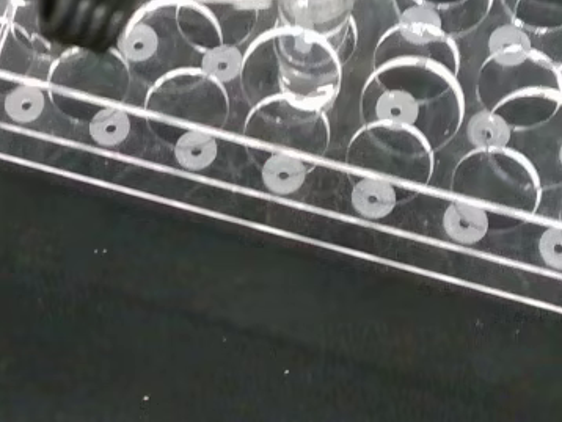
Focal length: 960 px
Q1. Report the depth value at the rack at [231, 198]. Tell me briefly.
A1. Roughly 249 millimetres.

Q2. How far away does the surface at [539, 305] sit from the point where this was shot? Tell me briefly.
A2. Depth: 245 millimetres.

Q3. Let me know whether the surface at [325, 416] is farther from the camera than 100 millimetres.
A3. Yes.

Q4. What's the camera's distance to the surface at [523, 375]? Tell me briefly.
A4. Estimated at 241 millimetres.

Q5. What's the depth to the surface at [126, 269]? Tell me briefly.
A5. Looks like 245 millimetres.

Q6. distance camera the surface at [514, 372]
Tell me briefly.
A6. Close to 241 millimetres.

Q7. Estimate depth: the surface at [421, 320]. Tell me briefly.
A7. Roughly 244 millimetres.

